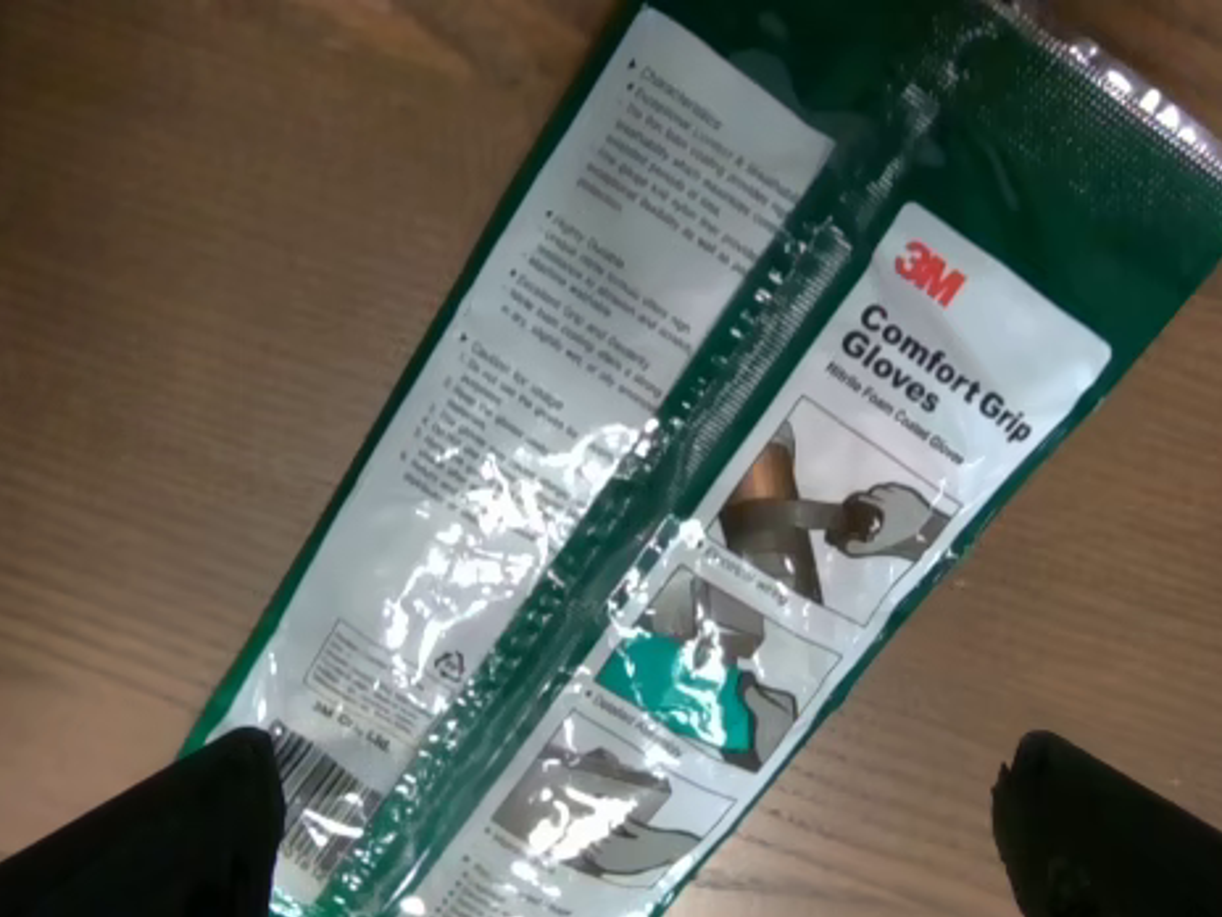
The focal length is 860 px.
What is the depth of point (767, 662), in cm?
20.5
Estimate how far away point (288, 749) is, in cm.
22.4
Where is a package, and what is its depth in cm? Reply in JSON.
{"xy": [870, 214], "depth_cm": 17.9}
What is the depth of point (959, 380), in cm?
18.7
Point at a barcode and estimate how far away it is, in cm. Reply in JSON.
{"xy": [330, 802], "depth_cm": 22.4}
